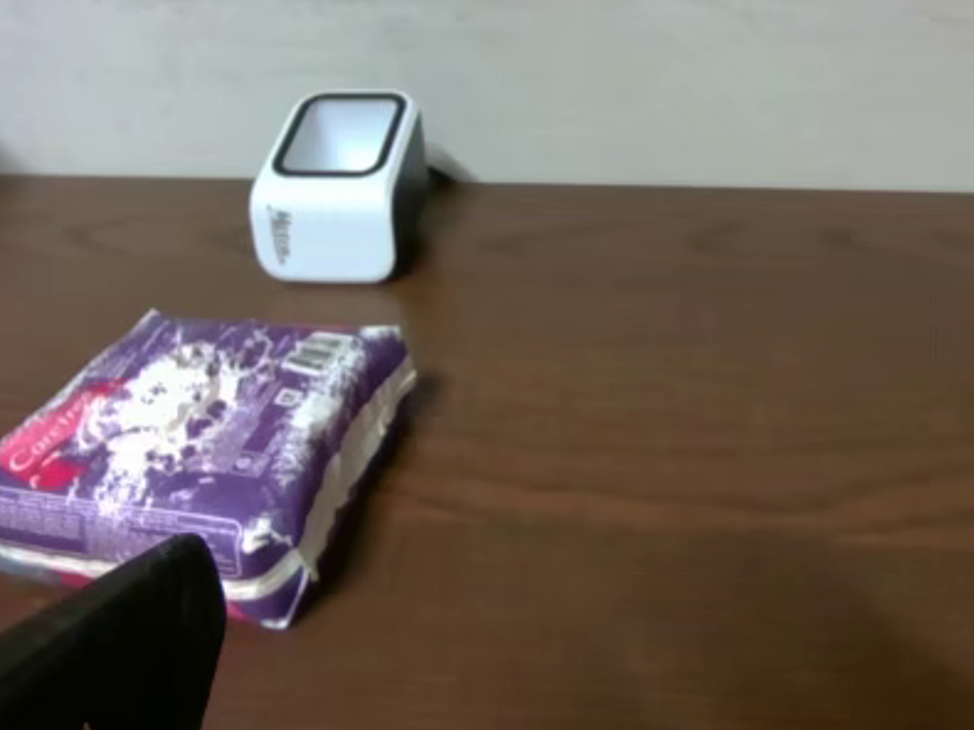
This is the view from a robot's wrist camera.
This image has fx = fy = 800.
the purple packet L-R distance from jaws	Left 14.2 centimeters
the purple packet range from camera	28.4 centimeters
